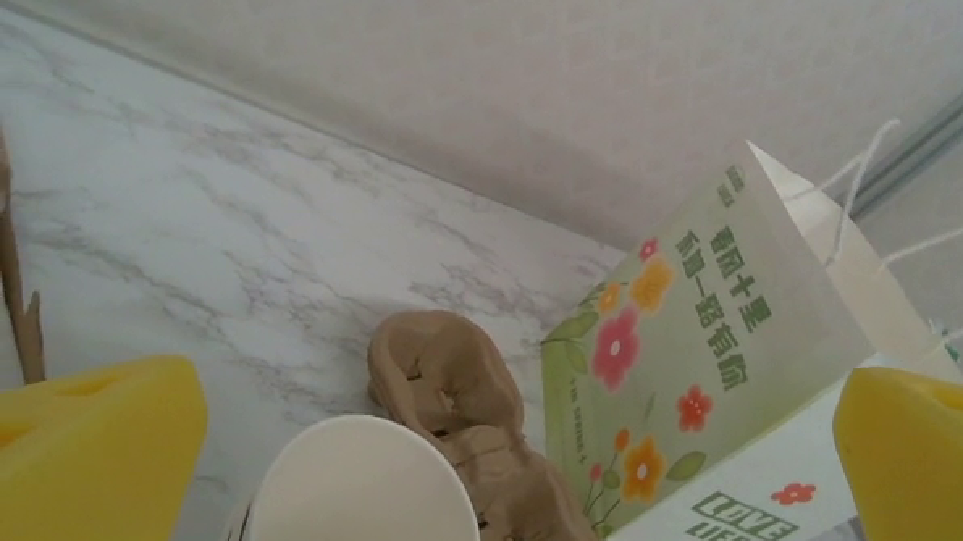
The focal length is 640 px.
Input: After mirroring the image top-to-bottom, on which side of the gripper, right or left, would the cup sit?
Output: left
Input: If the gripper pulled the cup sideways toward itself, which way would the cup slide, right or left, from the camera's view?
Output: right
